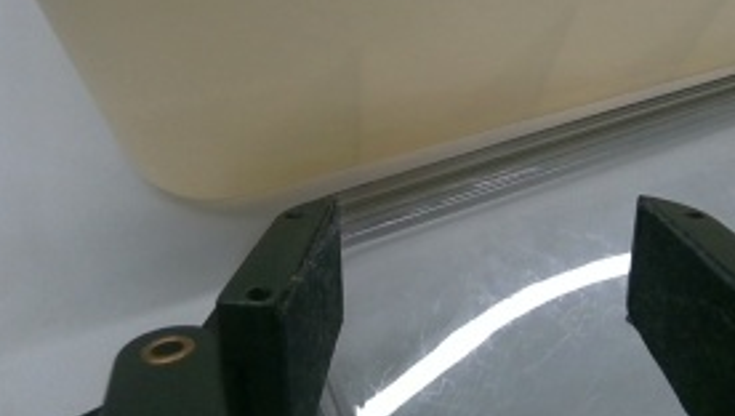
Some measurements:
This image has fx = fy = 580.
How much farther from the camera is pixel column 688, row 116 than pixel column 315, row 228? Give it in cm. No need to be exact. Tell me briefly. The range offset of pixel column 688, row 116 beyond pixel column 315, row 228 is 10 cm.
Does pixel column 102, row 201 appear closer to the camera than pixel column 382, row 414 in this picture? No.
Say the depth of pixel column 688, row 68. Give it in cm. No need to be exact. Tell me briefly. Relative to the camera, pixel column 688, row 68 sits at a depth of 18 cm.
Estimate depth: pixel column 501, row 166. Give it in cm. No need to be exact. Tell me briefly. The z-distance from the camera to pixel column 501, row 166 is 17 cm.
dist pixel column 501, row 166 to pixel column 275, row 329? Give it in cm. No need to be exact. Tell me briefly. Between pixel column 501, row 166 and pixel column 275, row 329, the distance is 12 cm.
